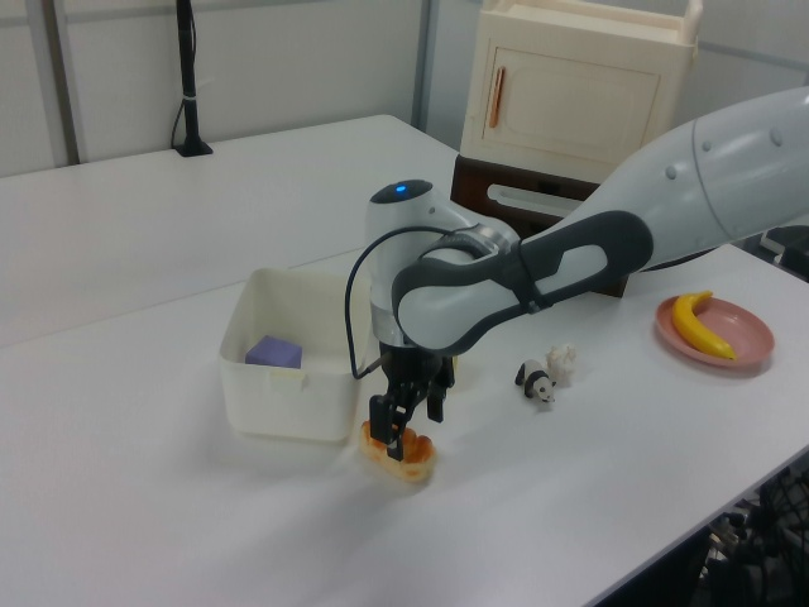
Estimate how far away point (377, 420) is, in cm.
91.4
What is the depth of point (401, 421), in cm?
93.3
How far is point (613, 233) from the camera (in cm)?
63.5
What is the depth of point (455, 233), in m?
0.79
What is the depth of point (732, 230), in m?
0.63
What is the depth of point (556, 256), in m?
0.66
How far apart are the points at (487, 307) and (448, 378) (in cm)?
31.6
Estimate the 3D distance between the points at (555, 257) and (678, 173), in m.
0.12
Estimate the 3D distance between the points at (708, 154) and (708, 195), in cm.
3.2
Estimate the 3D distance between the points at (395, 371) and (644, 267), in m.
0.35
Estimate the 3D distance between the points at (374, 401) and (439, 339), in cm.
20.9
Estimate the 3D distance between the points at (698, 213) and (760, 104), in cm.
9.6
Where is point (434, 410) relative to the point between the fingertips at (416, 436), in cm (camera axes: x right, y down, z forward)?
2.4, -3.2, 2.1
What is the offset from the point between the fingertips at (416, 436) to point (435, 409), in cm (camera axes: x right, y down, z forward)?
2.5, -3.4, 1.8
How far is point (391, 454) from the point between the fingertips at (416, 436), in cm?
5.4
